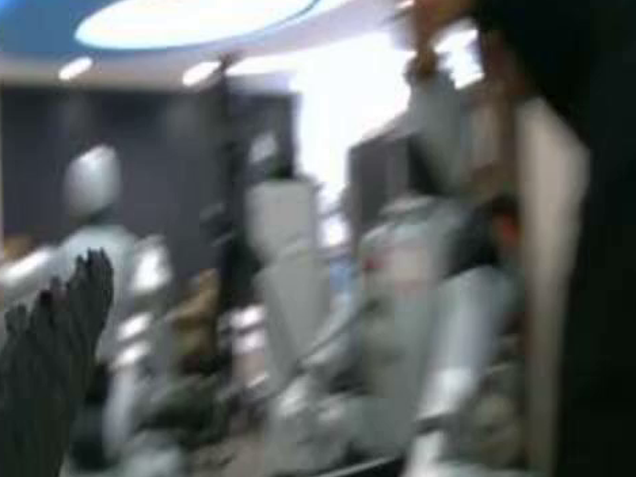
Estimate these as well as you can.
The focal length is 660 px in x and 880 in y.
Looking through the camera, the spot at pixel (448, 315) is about 1165 millimeters away.
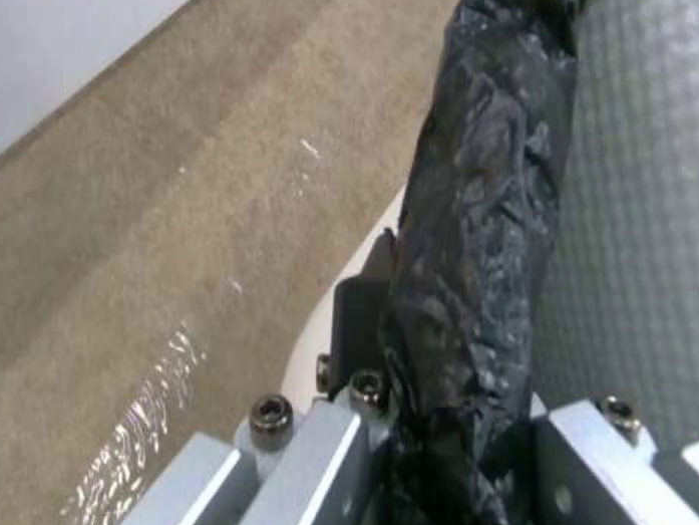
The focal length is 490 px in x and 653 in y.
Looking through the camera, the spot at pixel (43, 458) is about 435 millimeters away.
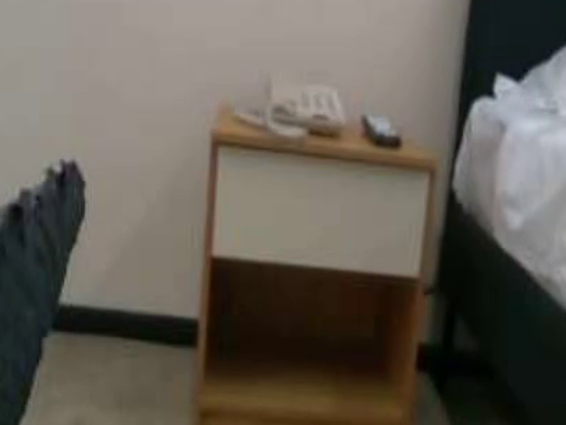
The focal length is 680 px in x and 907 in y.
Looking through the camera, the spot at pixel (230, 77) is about 1480 millimeters away.
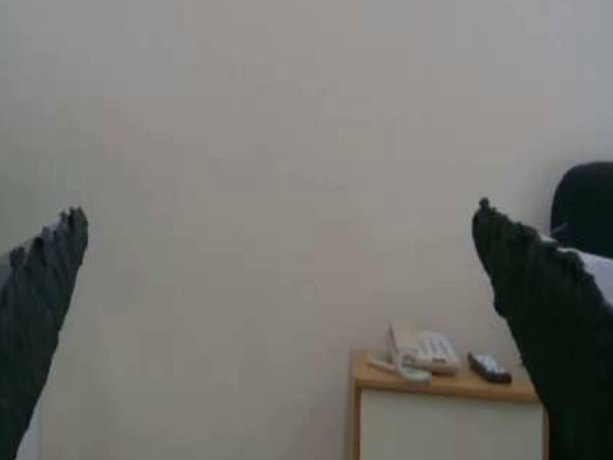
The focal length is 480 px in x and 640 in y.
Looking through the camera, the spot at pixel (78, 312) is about 1453 millimeters away.
